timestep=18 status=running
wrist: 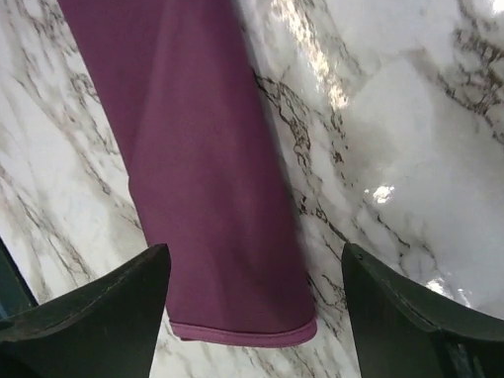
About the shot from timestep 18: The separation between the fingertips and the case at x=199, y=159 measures 4.9 cm.
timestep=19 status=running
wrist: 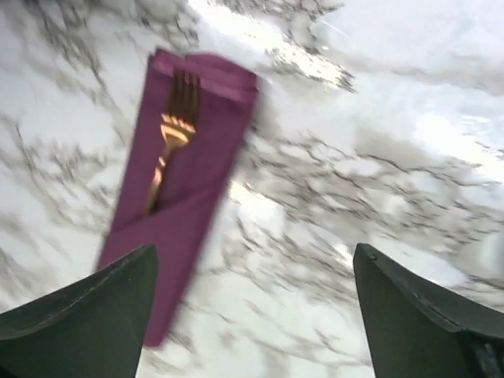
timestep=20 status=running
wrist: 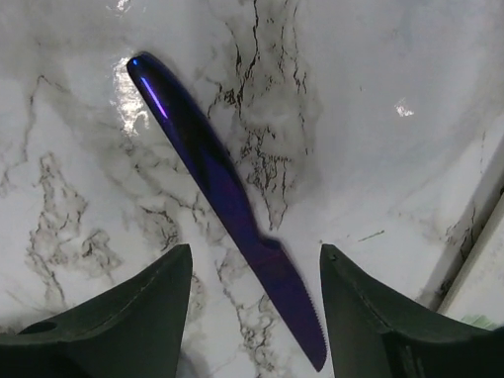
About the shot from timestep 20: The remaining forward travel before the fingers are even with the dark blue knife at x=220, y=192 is 2.7 cm.
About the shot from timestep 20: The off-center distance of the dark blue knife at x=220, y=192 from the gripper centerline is 1.4 cm left.
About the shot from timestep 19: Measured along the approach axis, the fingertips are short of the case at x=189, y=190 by 12.6 cm.
